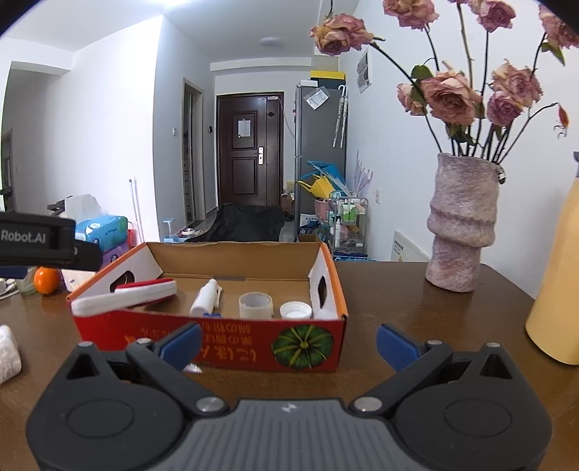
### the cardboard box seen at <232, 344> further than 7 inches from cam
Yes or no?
yes

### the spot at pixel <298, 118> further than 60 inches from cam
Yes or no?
yes

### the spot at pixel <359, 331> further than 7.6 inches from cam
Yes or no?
yes

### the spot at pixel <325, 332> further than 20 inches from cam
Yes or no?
no

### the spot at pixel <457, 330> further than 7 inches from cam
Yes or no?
yes

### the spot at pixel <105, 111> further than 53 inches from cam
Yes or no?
yes

